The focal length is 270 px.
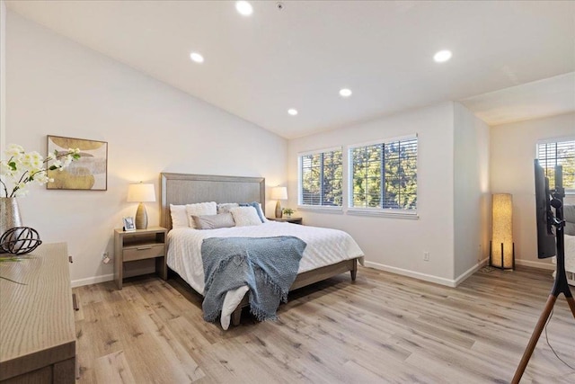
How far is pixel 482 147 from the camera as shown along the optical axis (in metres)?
4.41

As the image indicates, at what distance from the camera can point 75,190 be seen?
342 centimetres

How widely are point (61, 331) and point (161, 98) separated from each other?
411 cm

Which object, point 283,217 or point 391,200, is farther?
point 283,217

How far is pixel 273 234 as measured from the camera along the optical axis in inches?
135

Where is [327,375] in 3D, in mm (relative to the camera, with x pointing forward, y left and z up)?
(1823, -269, -1235)

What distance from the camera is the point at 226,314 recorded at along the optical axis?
7.67 feet

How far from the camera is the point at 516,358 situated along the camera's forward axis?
6.55 ft

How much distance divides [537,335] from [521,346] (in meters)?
0.80

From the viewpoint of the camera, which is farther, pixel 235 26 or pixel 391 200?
pixel 391 200

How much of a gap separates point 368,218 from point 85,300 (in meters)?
3.89

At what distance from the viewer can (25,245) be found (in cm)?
175

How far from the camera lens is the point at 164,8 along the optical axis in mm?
2682

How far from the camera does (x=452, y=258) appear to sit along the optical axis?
3.48 m

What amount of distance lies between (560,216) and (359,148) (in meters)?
3.01

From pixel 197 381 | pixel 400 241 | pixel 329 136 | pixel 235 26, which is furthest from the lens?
pixel 329 136

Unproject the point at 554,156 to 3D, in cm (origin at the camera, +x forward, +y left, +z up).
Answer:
(410, -405, 54)

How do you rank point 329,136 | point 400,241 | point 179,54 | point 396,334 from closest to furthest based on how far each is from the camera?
point 396,334
point 179,54
point 400,241
point 329,136

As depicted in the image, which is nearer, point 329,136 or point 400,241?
point 400,241

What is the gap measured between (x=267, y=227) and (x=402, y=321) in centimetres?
210

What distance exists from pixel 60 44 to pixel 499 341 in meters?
5.60

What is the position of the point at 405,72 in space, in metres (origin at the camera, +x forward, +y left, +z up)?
(3.05, -1.33, 1.35)

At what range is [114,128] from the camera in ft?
12.2
